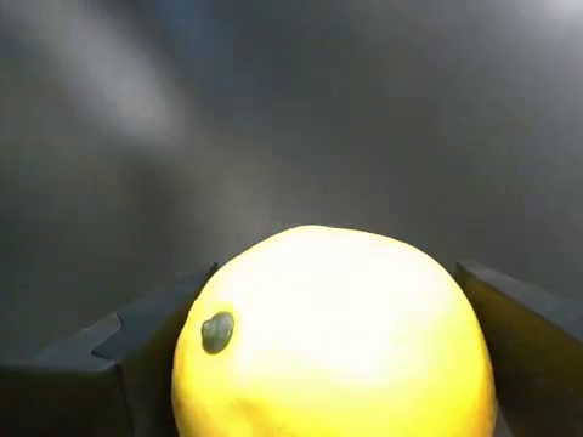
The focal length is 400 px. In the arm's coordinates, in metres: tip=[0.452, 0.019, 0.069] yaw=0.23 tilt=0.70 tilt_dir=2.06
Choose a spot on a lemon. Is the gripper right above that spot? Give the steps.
Lemon: pixel (334, 334)
Spot straight below the gripper: (348, 284)
Gap right in the picture ≈ 0.003 m
Gap up in the picture ≈ -0.014 m
Picture right, in the arm's axes = (cos(yaw), sin(yaw)) = (cos(0.23), sin(0.23)) = (0.974, 0.228)
Picture up, in the arm's axes = (-sin(yaw), cos(yaw)) = (-0.228, 0.974)
Move = gap right × picture right + gap up × picture up = 0.003 × (0.974, 0.228) + (-0.014) × (-0.228, 0.974) = (0.006, -0.013) m
New position = tip + move = (0.452, 0.019) + (0.006, -0.013) = (0.458, 0.006) m
Length of the move = √(0.006² + (-0.013)²) = 0.014 m
Lined up (within 0.02 m)? 0.014 < 0.02, so yes
